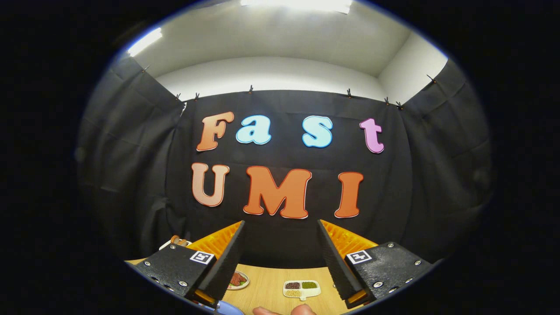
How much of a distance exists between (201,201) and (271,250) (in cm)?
56.7

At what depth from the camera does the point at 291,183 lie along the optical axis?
2.576 ft

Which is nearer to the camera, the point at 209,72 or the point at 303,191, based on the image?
the point at 303,191

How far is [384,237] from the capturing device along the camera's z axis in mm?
623

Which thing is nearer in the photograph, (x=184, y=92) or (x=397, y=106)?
(x=397, y=106)

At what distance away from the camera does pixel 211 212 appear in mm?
794

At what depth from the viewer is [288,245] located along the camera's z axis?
0.693 m

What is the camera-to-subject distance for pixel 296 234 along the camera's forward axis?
0.709 metres

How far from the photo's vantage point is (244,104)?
1008 mm

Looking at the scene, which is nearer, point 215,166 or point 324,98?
point 215,166

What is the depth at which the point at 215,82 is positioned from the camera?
1.506m

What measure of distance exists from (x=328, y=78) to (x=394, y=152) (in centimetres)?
150.0

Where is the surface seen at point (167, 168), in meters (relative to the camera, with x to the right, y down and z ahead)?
(-0.905, 0.047, 0.844)

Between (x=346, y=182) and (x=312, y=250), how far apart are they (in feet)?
1.639

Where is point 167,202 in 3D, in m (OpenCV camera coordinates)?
(-0.877, 0.338, 0.780)

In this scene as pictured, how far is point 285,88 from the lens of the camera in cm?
148.2

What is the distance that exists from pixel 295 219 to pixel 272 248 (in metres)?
0.251

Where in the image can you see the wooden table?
[267,289]
